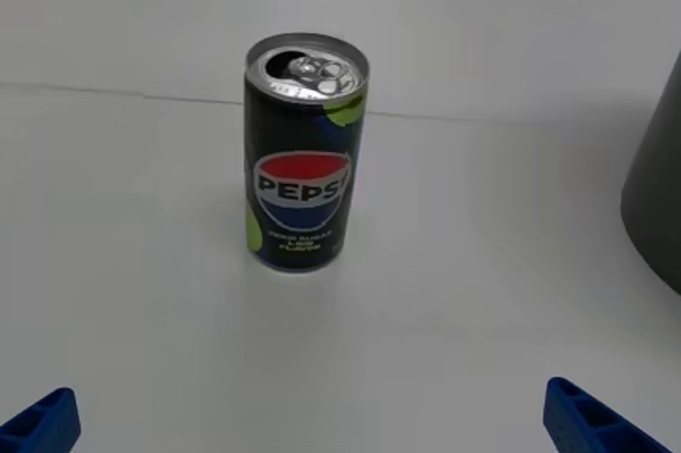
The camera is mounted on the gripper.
true width of the can:
4.8 centimetres
the can overall length:
11.1 centimetres
depth reading for the can:
24.2 centimetres
